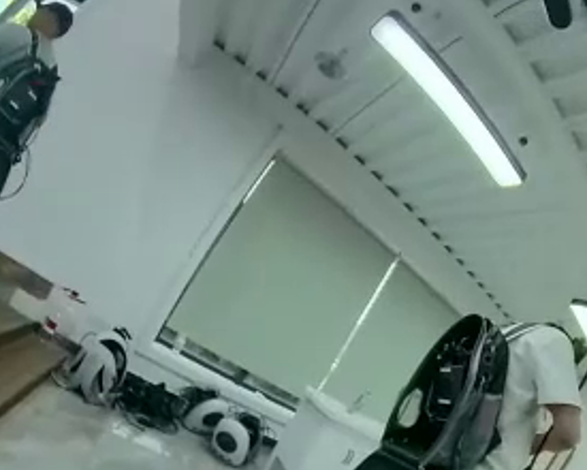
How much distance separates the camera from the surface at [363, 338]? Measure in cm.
309.4 cm

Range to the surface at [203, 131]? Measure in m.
2.880 m

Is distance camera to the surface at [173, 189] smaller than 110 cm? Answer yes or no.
no

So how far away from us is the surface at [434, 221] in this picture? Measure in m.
3.357 m

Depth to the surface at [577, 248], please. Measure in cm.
208.5 cm

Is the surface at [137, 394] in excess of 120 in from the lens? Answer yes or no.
no

